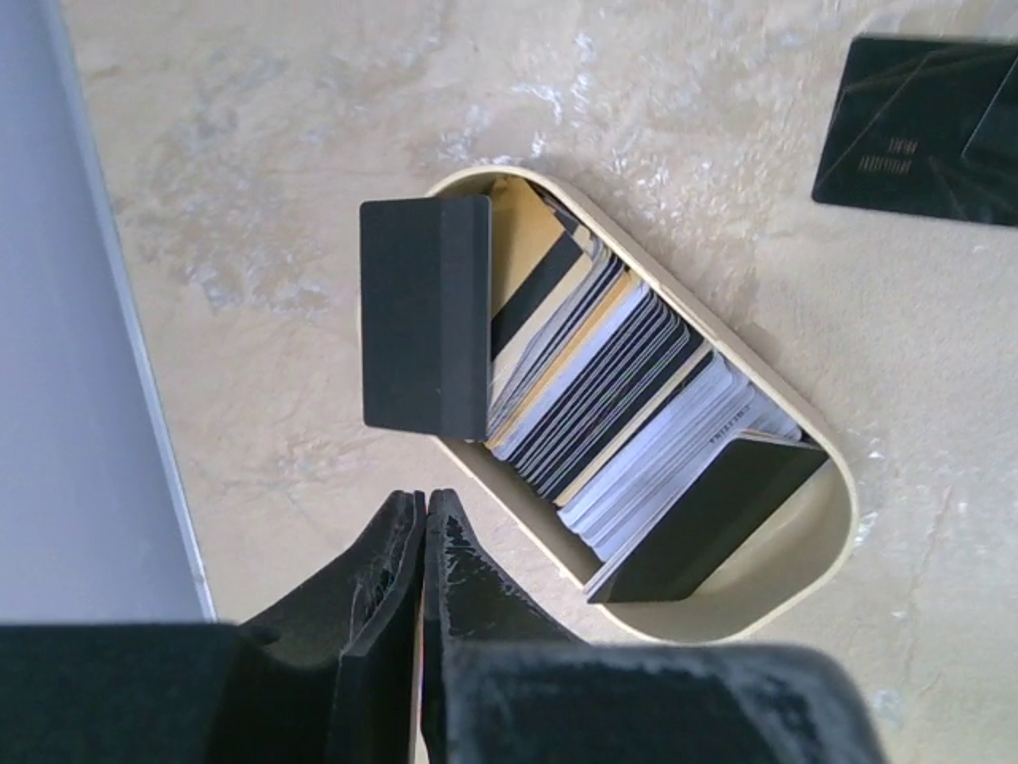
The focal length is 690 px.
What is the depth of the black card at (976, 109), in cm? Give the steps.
True span ≈ 5.3 cm
Endpoints: (963, 221), (984, 44)
Span in the image = √((984 - 963)² + (221 - 44)²) = 178 px
Depth = focal length · true span / span in the image = 690 · 5.3 / 178 = 20.5 cm
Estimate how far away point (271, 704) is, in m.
0.039
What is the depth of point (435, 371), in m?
0.252
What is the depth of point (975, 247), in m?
0.221
